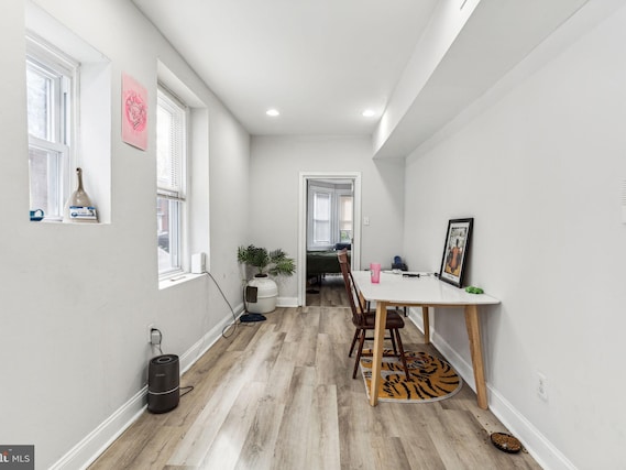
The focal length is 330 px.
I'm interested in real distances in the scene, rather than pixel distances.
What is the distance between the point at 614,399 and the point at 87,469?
228cm

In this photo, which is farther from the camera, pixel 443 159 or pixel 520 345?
pixel 443 159

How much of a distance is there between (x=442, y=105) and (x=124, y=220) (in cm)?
236

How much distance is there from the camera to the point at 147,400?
204 cm

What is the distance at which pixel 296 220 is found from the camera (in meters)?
4.74

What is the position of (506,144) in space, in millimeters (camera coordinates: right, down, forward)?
(1193, -556, 2048)

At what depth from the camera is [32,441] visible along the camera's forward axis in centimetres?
130

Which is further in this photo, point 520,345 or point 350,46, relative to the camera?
point 350,46

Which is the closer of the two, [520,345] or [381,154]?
[520,345]

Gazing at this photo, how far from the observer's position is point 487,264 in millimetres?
2259

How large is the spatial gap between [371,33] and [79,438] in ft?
9.36

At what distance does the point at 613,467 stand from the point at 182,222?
3114mm

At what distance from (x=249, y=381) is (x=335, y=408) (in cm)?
71

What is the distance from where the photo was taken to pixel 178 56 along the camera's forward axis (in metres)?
2.51

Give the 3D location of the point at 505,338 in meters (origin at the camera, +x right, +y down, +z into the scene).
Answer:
(1.17, 0.63, 2.02)

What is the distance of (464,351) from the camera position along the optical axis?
101 inches

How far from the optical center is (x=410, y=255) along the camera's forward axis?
169 inches

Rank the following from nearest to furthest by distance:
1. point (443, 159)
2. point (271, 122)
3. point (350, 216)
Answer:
point (443, 159), point (271, 122), point (350, 216)

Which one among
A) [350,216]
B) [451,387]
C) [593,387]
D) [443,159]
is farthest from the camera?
[350,216]

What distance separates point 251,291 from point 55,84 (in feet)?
9.84

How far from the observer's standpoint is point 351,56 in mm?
2565

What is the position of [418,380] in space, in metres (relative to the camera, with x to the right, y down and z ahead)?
(0.80, 1.10, 2.50)

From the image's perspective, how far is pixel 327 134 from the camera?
4670mm
